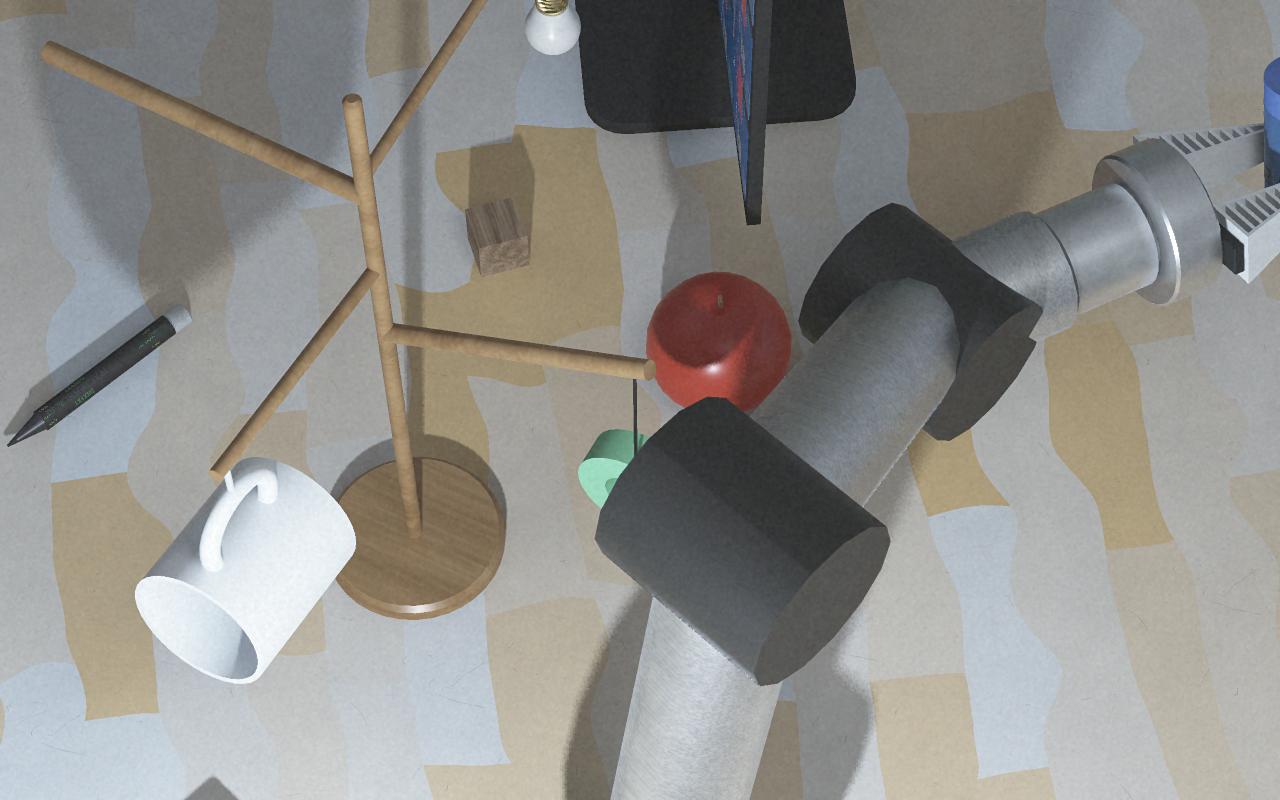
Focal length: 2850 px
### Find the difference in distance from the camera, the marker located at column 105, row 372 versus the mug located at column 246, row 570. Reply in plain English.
Roughly 32cm.

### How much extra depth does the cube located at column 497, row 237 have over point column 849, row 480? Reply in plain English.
It's 50cm deeper.

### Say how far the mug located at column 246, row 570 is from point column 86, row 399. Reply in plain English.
Somewhere around 35cm.

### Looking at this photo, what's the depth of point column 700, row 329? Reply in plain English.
Close to 160cm.

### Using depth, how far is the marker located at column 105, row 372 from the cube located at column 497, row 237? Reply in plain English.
The distance is about 24cm.

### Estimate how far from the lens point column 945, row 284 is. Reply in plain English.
136cm or so.

